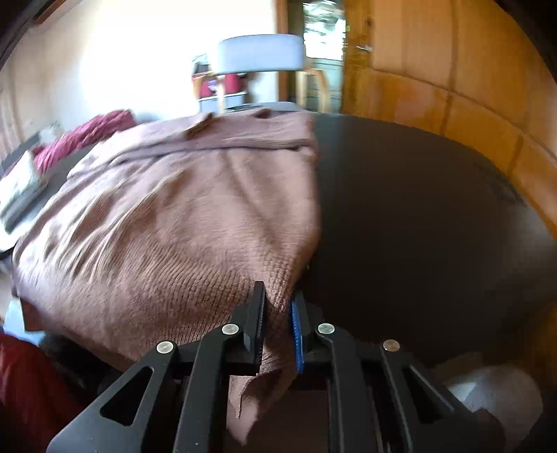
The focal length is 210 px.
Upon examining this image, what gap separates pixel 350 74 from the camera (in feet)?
6.04

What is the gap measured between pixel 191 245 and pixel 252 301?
0.09 metres

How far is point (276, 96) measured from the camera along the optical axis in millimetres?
2281

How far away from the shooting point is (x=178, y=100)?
2.11 meters

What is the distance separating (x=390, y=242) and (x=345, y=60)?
109.43 inches

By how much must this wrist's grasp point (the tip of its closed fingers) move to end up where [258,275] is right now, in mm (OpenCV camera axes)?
(-10, -9, 0)

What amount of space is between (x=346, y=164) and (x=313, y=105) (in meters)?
3.15

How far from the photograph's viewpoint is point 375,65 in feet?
3.21

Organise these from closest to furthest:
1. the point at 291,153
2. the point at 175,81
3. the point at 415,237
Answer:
1. the point at 415,237
2. the point at 291,153
3. the point at 175,81

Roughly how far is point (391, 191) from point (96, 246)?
346mm

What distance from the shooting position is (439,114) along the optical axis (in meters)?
0.62

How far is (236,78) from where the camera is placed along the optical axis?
1763 millimetres

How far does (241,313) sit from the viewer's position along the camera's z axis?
0.09 m

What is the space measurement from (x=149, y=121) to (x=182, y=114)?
0.49m

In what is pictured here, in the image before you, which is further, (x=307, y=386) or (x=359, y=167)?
(x=359, y=167)

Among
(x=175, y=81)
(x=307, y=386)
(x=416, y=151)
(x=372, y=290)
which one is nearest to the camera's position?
(x=307, y=386)

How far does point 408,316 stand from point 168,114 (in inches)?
117.86

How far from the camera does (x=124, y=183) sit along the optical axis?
246 mm

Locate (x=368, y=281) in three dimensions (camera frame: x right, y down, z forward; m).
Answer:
(0.077, 0.040, 0.158)

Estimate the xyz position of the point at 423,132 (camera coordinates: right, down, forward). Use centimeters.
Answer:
(42.2, -27.8, 44.4)

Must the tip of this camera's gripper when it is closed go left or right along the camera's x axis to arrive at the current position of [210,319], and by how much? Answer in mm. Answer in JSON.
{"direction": "left", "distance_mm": 41}

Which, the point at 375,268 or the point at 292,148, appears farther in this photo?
the point at 292,148

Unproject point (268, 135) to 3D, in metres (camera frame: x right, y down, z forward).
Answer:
(-0.009, -0.146, 0.305)

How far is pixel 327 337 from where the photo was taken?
7.1 cm

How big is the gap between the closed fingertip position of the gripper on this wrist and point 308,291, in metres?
0.04

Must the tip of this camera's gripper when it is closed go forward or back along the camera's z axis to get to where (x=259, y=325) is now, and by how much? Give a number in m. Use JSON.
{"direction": "back", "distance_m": 0.050}
